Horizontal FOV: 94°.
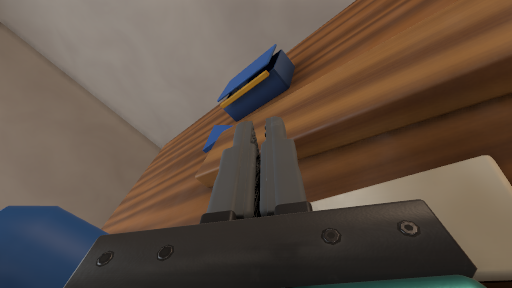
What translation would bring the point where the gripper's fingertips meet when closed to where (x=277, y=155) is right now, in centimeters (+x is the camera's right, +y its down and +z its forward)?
(0.5, 0.9, -4.6)

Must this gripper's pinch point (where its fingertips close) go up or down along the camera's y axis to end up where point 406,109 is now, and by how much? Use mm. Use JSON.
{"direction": "up", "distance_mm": 21}

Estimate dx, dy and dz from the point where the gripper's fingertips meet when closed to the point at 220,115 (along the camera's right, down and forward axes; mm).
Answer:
(-100, -73, 490)

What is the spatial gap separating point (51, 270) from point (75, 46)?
7.016 ft

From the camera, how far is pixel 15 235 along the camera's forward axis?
0.542 feet

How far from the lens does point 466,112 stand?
155mm

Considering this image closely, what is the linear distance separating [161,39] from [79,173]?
3.784 feet

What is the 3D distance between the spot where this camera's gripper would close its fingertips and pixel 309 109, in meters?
0.106

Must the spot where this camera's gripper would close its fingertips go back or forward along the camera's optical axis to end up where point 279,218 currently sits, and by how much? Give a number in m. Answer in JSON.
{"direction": "back", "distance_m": 0.088}

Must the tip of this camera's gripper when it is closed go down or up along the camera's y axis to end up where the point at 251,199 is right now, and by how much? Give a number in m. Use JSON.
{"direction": "down", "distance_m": 0.025}

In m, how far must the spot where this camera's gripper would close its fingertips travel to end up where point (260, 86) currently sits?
0.287

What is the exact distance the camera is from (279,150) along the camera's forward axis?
11.1 centimetres

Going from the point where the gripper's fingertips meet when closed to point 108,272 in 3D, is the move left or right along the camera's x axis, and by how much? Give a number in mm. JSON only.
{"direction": "left", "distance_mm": 43}

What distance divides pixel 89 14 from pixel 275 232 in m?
2.047

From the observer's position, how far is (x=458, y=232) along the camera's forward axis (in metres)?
0.099

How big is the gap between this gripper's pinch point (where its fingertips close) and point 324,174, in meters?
0.083

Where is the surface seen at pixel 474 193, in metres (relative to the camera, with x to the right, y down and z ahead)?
(0.096, 0.022, 0.105)

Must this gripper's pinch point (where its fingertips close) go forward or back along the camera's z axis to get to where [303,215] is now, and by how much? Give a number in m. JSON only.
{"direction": "back", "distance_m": 0.089}

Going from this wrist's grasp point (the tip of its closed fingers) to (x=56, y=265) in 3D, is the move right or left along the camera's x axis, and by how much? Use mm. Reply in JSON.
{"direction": "left", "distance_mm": 148}

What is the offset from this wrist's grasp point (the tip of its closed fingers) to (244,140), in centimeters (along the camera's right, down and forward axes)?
(-1.1, 0.2, -2.6)
